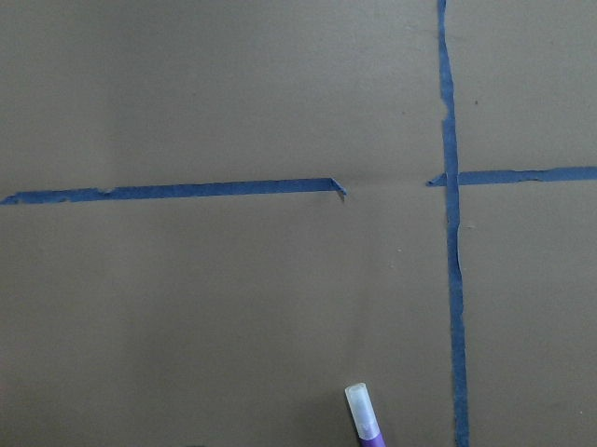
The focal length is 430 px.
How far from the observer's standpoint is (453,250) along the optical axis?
1.061 feet

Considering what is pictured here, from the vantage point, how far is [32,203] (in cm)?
33.7

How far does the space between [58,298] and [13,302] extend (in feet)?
0.12

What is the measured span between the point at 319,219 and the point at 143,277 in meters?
0.14

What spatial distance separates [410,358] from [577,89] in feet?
0.78

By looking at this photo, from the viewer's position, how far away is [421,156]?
0.33 metres

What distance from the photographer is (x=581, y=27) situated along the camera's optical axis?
325mm

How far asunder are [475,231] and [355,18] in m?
0.19

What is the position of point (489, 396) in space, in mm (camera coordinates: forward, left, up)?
(318, -140, -129)

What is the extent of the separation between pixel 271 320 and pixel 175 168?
0.14 metres

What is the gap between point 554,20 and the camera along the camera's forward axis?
326mm

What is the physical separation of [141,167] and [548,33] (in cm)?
32.8

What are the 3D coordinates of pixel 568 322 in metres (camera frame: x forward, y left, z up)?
(0.318, -0.199, -0.075)

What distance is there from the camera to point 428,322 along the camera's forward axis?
322 mm

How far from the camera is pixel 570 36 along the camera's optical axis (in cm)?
32.5

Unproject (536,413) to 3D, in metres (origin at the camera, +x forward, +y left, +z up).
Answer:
(0.317, -0.175, -0.142)

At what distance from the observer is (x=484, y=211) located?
32.3 centimetres

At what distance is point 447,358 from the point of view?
1.052ft
